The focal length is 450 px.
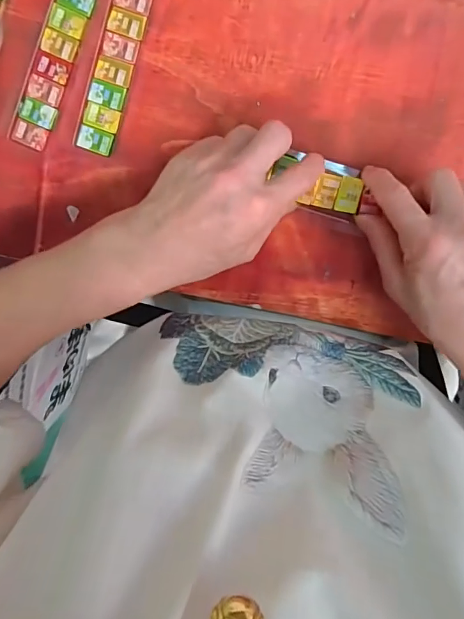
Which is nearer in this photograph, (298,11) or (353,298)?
(298,11)

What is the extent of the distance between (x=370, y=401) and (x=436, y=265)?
9.3cm

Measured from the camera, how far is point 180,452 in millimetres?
234

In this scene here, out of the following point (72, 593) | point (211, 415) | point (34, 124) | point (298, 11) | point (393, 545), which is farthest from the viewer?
point (34, 124)

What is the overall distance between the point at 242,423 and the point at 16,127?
0.865ft

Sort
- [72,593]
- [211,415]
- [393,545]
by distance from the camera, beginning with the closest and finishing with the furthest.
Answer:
[72,593], [393,545], [211,415]

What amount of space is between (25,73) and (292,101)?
19.5cm

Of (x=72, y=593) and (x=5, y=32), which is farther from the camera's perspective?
(x=5, y=32)

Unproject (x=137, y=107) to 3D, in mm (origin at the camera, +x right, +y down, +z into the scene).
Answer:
(-69, -150, 311)

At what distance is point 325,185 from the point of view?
0.309 metres

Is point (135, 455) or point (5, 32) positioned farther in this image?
point (5, 32)

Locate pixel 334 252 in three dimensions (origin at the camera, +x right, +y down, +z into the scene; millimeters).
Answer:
(82, -48, 347)

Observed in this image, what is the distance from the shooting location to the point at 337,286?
350mm

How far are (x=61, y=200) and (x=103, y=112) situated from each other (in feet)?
0.249

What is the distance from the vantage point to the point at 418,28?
28.2cm

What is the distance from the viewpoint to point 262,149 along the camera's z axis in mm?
256

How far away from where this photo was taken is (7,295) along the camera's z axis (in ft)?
0.907

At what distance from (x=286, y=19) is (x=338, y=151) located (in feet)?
0.333

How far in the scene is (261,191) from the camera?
0.254 metres

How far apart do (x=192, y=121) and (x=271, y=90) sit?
63 millimetres

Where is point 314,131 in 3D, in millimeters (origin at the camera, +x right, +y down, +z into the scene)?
(61, -133, 311)

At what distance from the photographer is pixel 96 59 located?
0.980 ft

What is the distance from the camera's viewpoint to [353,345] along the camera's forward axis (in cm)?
31.8
